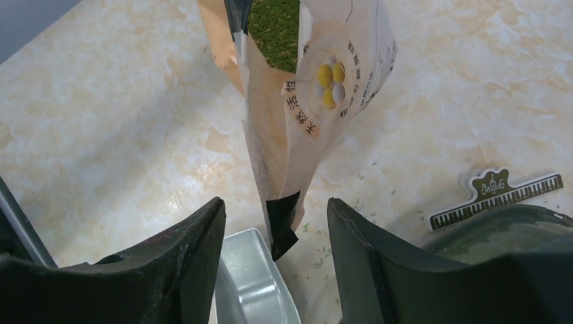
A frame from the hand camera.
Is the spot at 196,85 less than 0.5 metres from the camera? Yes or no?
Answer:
Yes.
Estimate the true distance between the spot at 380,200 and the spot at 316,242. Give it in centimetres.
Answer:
8.6 centimetres.
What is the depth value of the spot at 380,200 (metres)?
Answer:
0.329 metres.
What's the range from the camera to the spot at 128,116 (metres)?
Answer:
0.387 metres.
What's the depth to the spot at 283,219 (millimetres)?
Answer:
122 millimetres.
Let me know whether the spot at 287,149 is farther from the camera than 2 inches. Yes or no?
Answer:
Yes.
